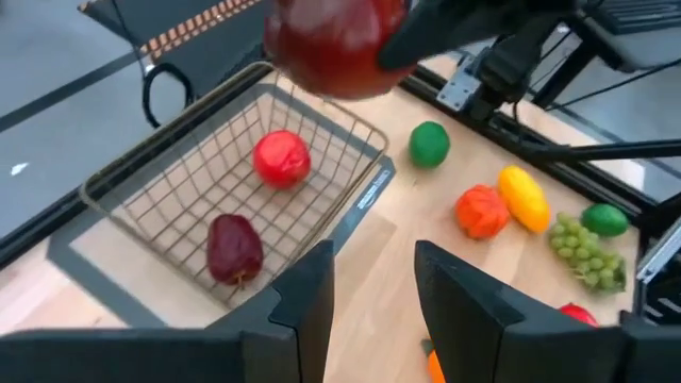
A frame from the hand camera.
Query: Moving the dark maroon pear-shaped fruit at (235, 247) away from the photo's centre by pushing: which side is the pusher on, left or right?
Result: right
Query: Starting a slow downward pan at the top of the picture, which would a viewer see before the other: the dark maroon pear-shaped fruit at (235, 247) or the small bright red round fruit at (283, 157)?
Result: the small bright red round fruit
